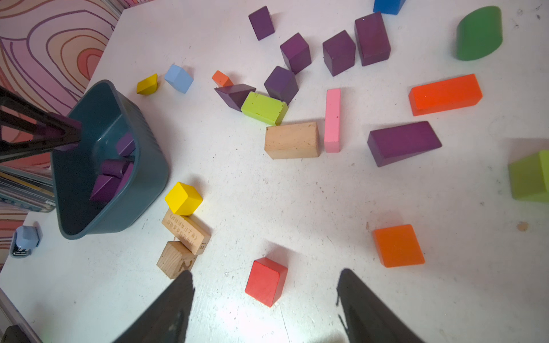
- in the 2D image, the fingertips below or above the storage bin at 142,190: below
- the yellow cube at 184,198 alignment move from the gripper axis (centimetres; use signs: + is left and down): (10.8, 5.5)
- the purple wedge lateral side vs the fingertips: right
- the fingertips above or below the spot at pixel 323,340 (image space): above
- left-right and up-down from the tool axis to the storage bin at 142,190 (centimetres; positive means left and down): (17.6, 5.7)
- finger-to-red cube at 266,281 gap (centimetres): 10.6
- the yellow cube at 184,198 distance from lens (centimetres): 25.4
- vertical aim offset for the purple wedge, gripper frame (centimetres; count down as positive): -2.7
